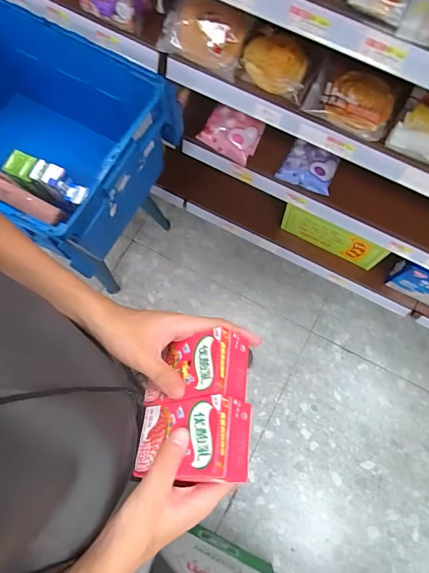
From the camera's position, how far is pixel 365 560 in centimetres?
121.6

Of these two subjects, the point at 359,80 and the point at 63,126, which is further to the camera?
the point at 63,126

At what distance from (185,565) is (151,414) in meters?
0.833

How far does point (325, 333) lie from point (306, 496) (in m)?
0.589

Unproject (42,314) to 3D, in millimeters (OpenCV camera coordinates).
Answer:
(-150, 25, 331)

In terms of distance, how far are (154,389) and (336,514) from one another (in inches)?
47.54

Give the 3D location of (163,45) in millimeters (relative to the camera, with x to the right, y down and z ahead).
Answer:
(-108, -514, 822)

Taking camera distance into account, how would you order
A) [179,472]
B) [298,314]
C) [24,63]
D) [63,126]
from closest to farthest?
[179,472]
[24,63]
[63,126]
[298,314]

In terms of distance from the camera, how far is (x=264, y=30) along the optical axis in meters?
0.795

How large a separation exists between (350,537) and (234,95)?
4.652 feet

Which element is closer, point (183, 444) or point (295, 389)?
point (183, 444)

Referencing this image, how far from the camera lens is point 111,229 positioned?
3.158 ft

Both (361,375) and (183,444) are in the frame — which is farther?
(361,375)

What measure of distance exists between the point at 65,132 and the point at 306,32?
0.814m

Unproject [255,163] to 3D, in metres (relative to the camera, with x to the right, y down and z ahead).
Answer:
(0.118, -0.346, 1.060)

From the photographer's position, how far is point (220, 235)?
4.973 feet

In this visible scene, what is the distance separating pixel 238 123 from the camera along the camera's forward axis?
1.047 meters

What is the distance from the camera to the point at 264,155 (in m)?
1.057

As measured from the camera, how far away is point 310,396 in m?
1.369

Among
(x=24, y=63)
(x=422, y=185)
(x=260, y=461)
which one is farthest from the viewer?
(x=260, y=461)

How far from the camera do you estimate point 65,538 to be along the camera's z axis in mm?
315

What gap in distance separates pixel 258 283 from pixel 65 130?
2.738 feet

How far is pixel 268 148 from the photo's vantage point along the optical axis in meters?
1.058
